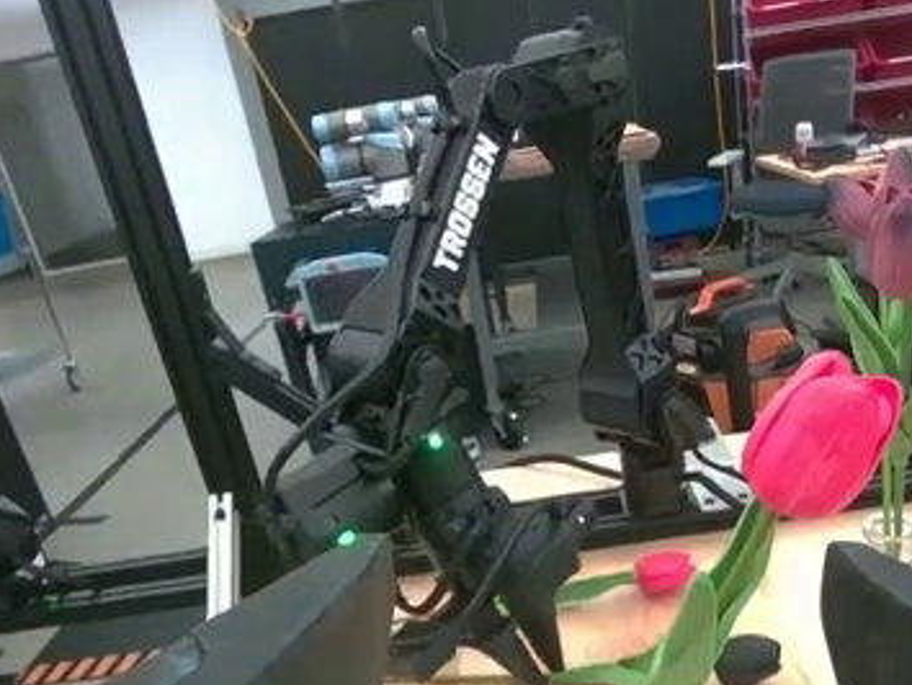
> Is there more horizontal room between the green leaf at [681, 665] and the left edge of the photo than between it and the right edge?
yes
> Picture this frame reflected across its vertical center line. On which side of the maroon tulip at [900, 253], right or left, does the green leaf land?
right
